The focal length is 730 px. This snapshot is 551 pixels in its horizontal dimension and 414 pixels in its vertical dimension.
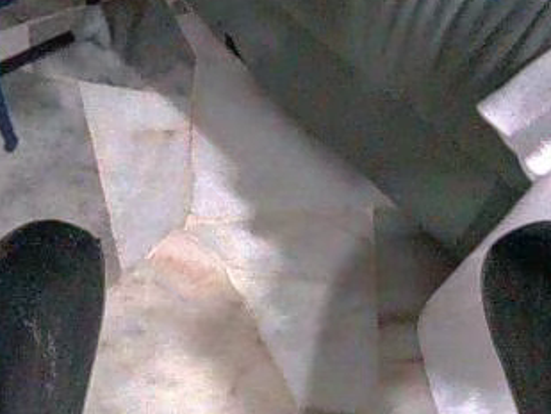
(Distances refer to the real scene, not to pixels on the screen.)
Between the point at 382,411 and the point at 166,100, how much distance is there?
463mm

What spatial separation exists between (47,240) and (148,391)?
67.1 centimetres

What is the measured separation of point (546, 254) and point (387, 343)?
0.713 metres

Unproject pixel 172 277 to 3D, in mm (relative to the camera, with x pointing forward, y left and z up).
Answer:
(798, 115, -79)

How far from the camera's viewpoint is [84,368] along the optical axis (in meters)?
0.096

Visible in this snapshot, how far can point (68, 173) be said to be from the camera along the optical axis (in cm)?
85.0

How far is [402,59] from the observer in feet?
1.957

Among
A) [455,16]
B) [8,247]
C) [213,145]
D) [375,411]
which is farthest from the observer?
[213,145]

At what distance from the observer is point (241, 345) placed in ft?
2.510

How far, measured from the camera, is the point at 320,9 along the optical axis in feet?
2.114

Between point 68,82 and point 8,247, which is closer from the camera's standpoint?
point 8,247

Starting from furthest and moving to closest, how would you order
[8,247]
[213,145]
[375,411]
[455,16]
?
1. [213,145]
2. [375,411]
3. [455,16]
4. [8,247]

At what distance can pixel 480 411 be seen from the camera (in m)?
0.722

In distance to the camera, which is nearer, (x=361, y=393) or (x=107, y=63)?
(x=361, y=393)

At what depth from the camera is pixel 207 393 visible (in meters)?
0.733

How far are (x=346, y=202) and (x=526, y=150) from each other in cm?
36.8

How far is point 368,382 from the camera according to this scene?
0.756m

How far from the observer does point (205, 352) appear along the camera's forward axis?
2.485ft

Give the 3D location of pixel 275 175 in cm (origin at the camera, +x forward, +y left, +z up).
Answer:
(88.4, 0.1, 3.7)

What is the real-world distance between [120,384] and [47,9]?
0.539 metres

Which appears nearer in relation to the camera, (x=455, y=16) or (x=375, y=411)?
(x=455, y=16)

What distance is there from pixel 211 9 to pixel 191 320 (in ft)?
1.265

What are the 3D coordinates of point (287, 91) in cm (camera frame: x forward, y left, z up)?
(84.2, -1.4, 13.2)
